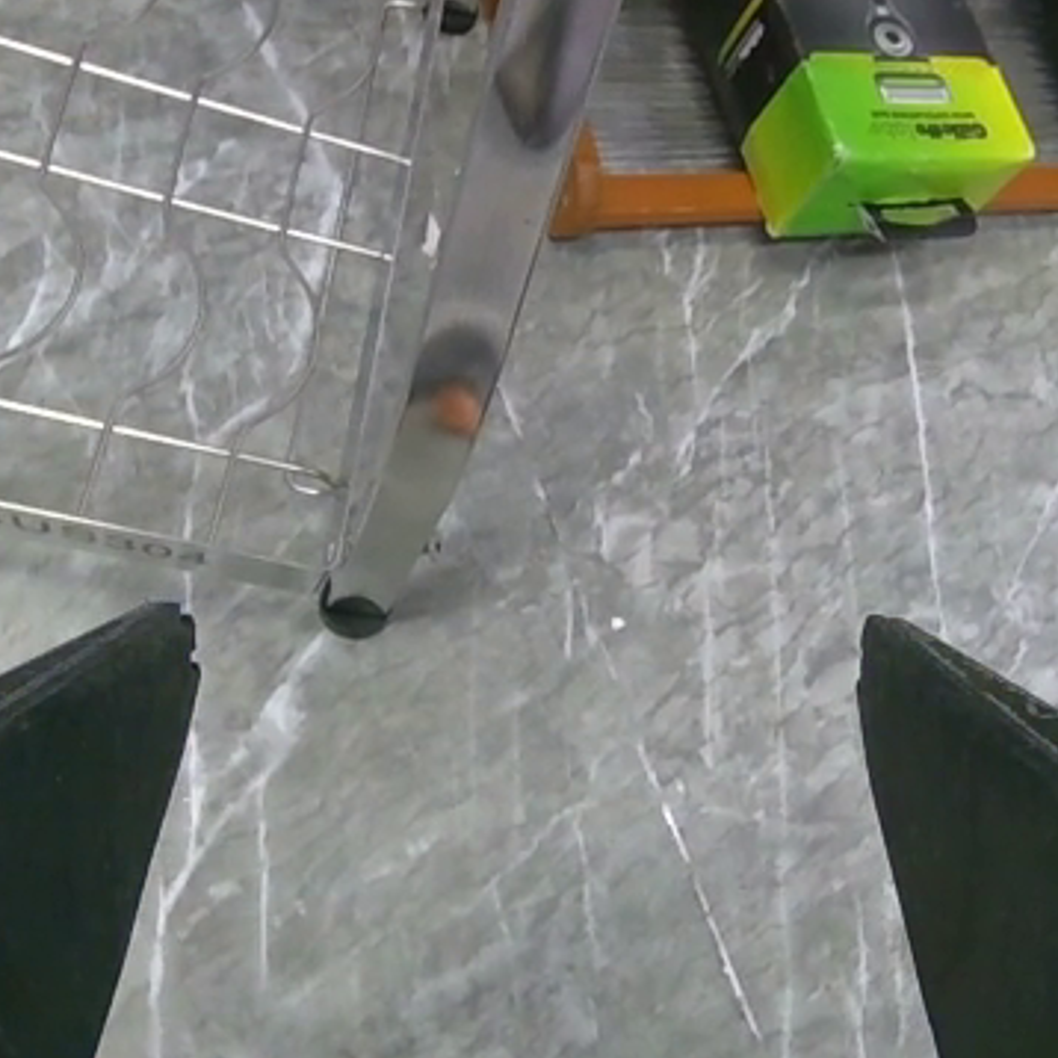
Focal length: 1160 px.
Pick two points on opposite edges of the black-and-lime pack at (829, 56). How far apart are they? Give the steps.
Real span ~ 11.1 cm
Opposite edges: (719, 101), (965, 1)
Apparent span = sqrt((965 - 719)**2 + (101 - 1)**2) = 266 px
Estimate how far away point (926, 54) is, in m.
0.461
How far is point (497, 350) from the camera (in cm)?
25.4
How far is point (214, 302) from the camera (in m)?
0.410
